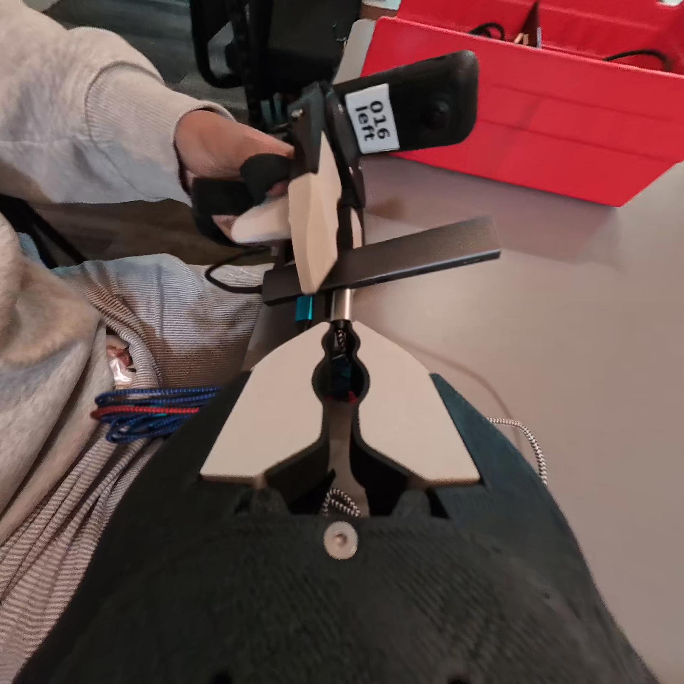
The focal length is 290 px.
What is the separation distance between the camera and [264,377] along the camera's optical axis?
0.09 metres

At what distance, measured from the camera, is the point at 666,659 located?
0.464 ft

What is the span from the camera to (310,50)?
0.73 m

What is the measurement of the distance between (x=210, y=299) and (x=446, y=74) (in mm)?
292

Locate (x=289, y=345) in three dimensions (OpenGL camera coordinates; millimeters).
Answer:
(-20, -1, -110)

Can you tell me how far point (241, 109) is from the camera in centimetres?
159.6

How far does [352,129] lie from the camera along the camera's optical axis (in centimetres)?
20.6

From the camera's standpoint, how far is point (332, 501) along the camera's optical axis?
0.534 ft

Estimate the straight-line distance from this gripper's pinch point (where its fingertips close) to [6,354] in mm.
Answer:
215

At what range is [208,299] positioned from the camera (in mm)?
333

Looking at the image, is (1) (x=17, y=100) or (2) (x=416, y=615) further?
(1) (x=17, y=100)

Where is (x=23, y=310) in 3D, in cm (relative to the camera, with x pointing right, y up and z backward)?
(-23.6, 2.4, -21.2)

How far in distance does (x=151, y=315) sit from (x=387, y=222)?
26.2 centimetres

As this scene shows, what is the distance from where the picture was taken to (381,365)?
10.0 centimetres

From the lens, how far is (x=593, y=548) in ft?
0.53

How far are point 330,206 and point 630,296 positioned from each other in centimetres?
27.2

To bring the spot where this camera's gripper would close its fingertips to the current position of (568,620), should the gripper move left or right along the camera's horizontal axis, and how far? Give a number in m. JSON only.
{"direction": "right", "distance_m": 0.033}

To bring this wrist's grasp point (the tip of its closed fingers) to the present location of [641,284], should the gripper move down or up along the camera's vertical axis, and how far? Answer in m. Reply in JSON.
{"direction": "up", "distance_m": 0.043}

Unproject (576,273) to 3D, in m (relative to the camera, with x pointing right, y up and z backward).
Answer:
(0.205, 0.060, -0.252)

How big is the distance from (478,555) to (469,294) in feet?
0.71

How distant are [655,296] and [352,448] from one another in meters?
0.32

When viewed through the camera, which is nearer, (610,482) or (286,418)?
(286,418)

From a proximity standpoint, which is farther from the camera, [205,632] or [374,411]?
[374,411]

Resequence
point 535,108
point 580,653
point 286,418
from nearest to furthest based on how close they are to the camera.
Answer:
1. point 580,653
2. point 286,418
3. point 535,108

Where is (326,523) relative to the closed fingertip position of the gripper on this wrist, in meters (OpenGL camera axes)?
(-0.003, -0.041, 0.093)

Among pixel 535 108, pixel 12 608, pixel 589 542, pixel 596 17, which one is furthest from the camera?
pixel 596 17

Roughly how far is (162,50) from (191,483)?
9.115 ft
